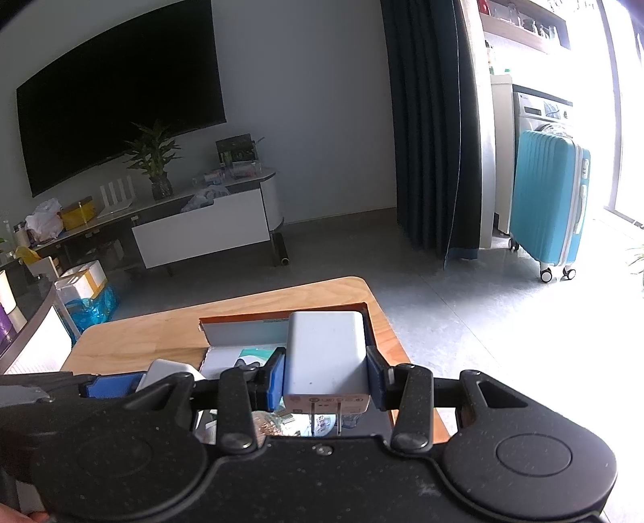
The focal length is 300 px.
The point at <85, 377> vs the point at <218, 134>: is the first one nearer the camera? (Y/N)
Y
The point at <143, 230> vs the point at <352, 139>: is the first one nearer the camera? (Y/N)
Y
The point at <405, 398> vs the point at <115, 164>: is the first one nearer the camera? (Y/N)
Y
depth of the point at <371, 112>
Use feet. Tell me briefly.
Somewhere near 4.5 feet.
